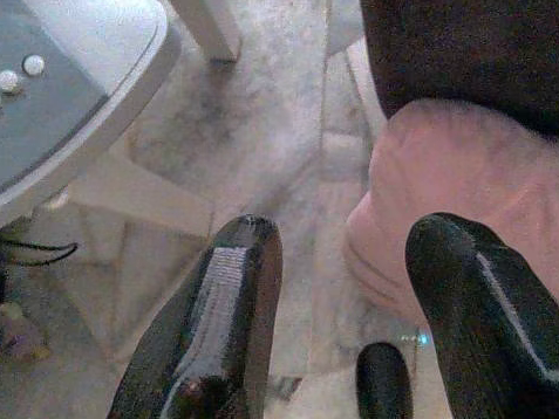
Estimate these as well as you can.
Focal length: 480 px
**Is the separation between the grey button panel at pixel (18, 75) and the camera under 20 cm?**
No

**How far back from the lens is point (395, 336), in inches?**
It's 24.8 in away.

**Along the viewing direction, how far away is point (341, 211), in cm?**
About 67.8 cm.

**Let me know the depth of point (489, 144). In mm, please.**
Depth: 358 mm.

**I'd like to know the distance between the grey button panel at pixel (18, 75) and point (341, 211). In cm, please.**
About 45.0 cm apart.

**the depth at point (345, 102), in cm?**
About 71.2 cm.

